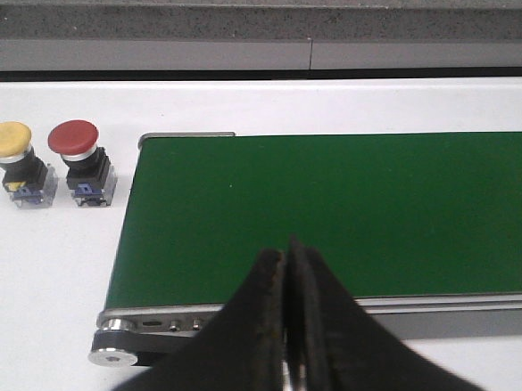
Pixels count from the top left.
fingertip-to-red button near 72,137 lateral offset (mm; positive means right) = -166
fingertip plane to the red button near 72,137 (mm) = 247
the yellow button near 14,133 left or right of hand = left
